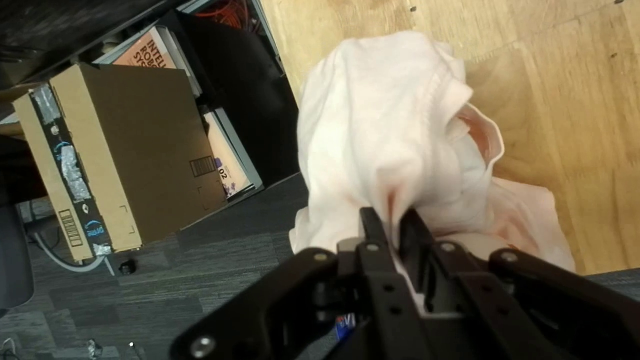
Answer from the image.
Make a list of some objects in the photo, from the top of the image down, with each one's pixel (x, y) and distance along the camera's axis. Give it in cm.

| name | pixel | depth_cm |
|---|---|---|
| book | [159, 47] | 86.0 |
| book | [229, 132] | 87.0 |
| brown cardboard box | [122, 155] | 64.7 |
| book | [234, 178] | 88.1 |

